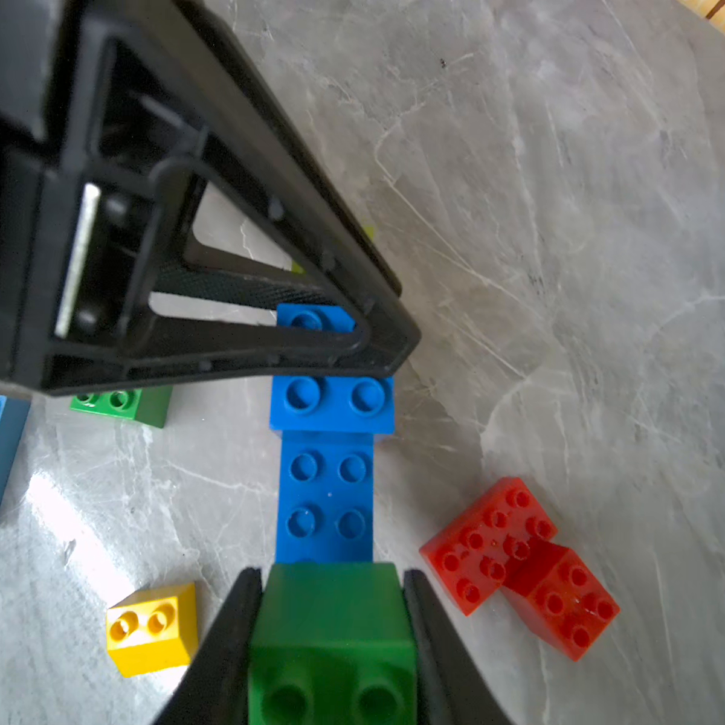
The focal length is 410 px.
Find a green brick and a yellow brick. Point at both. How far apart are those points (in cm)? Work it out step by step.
Green brick: at (332, 643), depth ~ 7.5 cm
Yellow brick: at (151, 623), depth ~ 18.1 cm
Offset in the image plane ~ 10.0 cm
Depth offset = 18.1 - 7.5 = 10.6 cm
Distance = sqrt(offset in the image plane**2 + depth offset**2) = sqrt(10.0**2 + 10.6**2) = 14.6 cm
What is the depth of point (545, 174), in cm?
28.6
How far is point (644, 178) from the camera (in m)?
0.290
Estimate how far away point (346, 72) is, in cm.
29.8
